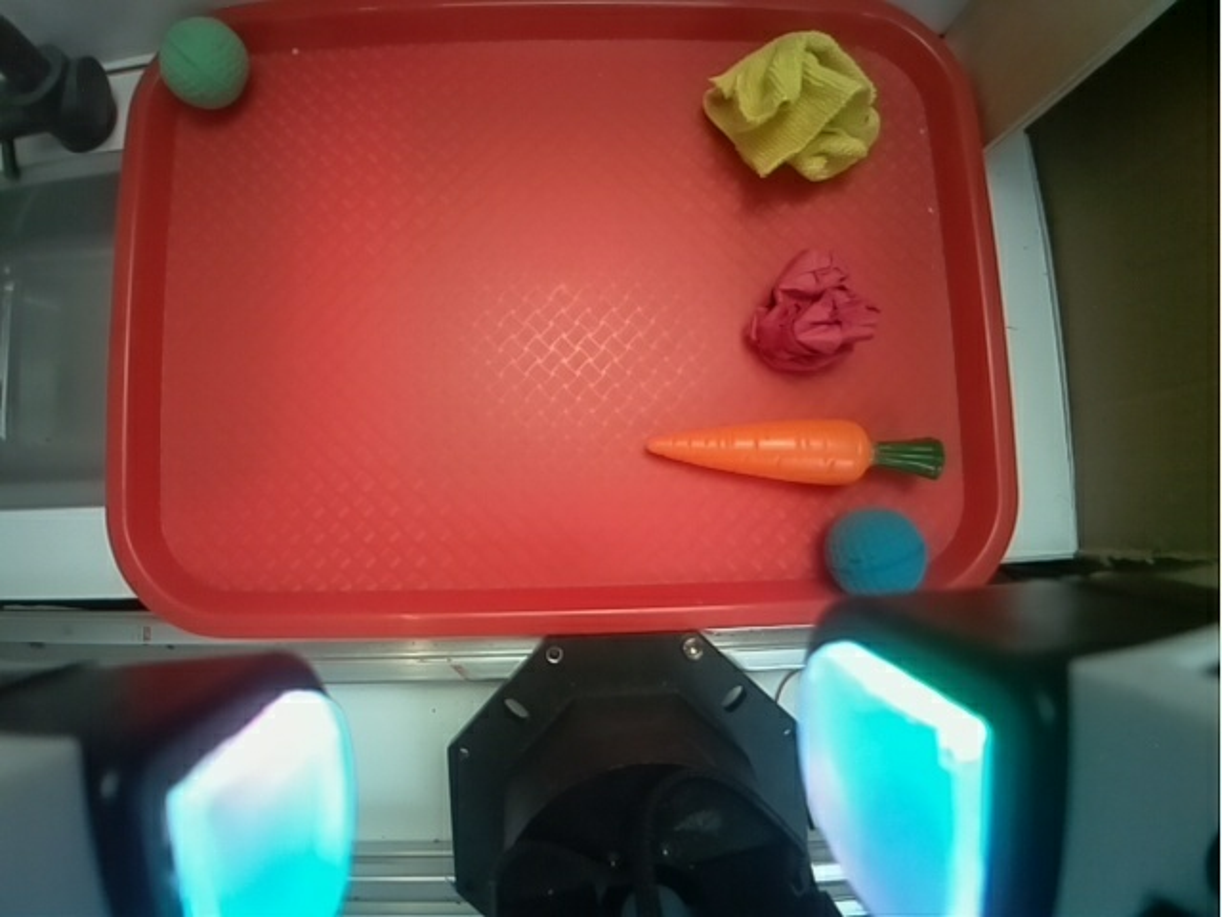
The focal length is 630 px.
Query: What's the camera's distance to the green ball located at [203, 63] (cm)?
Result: approx. 27 cm
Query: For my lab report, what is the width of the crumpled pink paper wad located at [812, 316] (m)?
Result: approx. 0.05 m
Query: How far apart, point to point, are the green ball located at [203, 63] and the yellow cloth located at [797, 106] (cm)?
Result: approx. 27 cm
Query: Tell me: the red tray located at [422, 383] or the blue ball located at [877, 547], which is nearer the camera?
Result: the blue ball
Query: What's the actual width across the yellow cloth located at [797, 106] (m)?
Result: approx. 0.06 m
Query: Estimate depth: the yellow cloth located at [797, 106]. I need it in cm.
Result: approx. 26 cm
